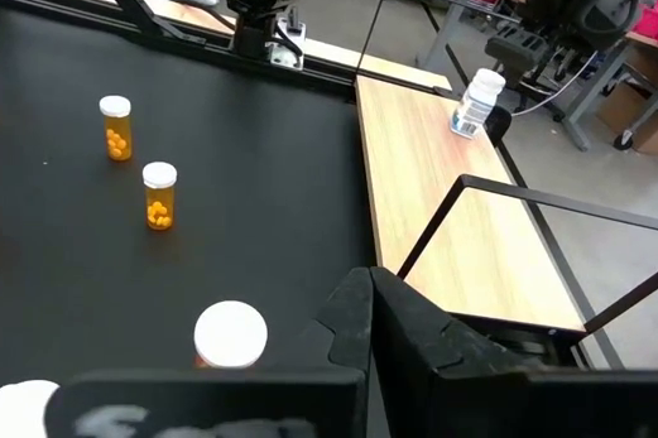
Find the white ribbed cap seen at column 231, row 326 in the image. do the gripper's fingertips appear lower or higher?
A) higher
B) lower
A) higher
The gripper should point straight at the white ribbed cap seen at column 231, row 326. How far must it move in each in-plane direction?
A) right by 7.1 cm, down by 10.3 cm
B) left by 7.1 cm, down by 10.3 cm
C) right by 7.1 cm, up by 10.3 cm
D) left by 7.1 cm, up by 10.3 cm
B) left by 7.1 cm, down by 10.3 cm
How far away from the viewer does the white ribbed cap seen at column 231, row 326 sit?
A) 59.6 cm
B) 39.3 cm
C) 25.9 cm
C) 25.9 cm
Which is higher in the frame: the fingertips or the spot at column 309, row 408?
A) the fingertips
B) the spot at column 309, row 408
A) the fingertips
